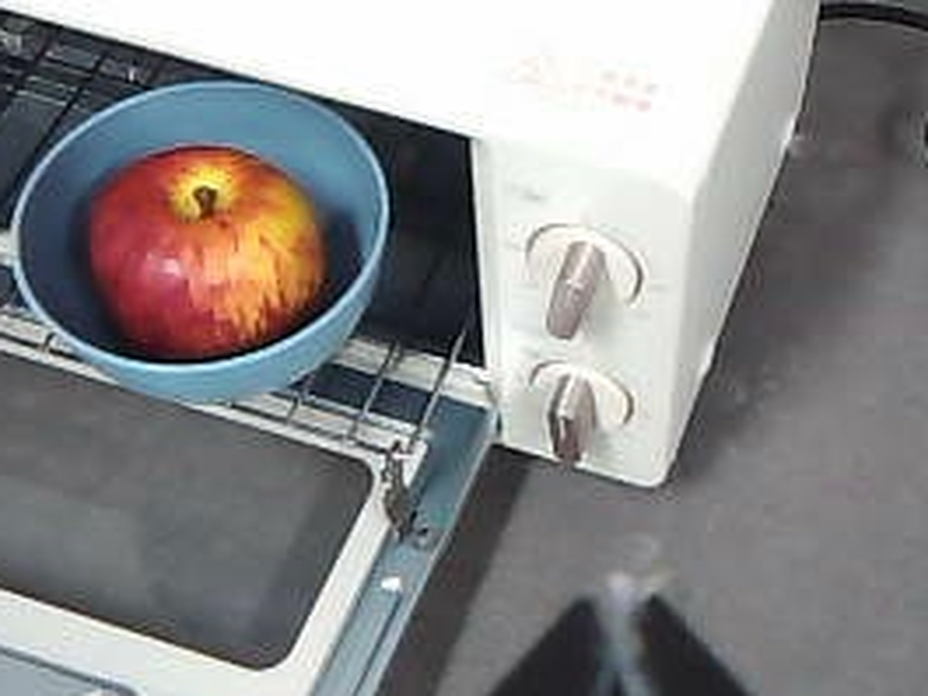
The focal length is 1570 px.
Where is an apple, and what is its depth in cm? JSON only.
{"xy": [204, 246], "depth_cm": 49.5}
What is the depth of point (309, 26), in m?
0.469
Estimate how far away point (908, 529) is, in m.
0.616
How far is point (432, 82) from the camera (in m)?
0.457
